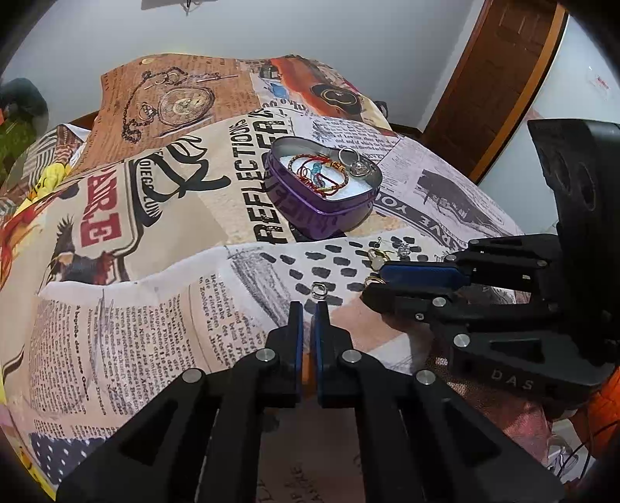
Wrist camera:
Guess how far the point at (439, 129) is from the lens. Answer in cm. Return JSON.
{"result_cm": 172.6}
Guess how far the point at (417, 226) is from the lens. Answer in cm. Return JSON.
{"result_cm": 20.5}
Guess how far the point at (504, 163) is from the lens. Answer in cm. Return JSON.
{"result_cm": 84.2}
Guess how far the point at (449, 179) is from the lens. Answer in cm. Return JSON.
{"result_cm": 28.3}
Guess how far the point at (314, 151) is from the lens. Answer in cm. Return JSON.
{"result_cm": 21.1}
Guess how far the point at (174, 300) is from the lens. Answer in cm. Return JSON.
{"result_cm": 12.0}
